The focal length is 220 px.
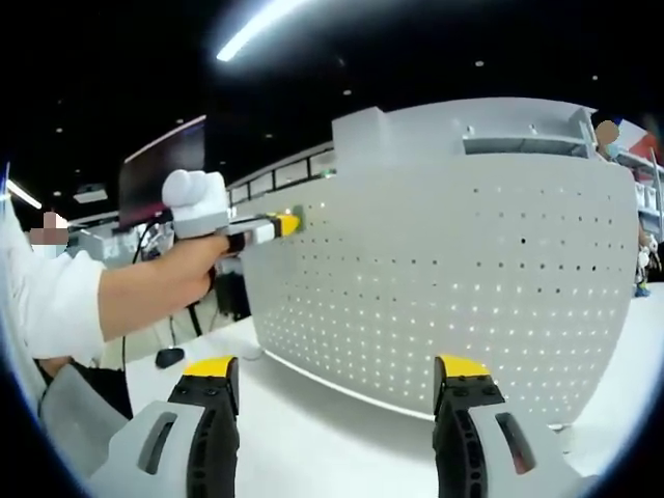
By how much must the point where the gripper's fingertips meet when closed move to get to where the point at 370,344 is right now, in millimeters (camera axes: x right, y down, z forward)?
(40, 74, 174)

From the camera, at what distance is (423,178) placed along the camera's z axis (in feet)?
0.715

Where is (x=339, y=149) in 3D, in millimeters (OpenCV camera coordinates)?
(56, -1482, 2797)

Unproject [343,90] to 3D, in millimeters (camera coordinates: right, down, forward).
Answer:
(97, -1971, 2066)

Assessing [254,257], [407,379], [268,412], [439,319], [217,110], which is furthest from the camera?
[217,110]

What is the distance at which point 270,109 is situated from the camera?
237.1 cm

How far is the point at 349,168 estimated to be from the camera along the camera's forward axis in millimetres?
2768

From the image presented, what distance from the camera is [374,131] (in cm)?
247.6

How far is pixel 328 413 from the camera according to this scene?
0.992ft

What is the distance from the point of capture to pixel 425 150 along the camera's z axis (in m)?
2.333

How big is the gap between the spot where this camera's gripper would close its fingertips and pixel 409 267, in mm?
149

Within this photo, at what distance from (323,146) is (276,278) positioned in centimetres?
384.0

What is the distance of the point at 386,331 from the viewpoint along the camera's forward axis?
28.2cm

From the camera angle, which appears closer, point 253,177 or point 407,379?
point 407,379

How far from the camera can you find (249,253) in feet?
1.499

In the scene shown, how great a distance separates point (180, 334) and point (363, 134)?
345.4cm

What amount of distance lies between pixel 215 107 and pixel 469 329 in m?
3.171

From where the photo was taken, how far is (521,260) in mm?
166

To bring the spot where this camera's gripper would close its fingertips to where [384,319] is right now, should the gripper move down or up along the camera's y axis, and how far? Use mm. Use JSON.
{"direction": "down", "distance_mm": 28}

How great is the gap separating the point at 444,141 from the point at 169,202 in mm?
2820

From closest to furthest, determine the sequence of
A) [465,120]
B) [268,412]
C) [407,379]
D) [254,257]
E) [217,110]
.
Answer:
[407,379] < [268,412] < [254,257] < [465,120] < [217,110]

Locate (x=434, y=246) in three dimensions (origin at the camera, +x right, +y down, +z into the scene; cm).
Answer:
(10.9, -1.1, 22.6)

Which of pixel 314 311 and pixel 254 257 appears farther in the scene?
pixel 254 257

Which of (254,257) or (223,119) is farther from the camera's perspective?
(223,119)

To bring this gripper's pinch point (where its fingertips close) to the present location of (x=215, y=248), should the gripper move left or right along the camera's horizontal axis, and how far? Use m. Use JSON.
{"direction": "left", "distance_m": 0.145}

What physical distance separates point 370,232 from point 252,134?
3.608 m

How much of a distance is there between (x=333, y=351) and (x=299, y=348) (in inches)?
3.65
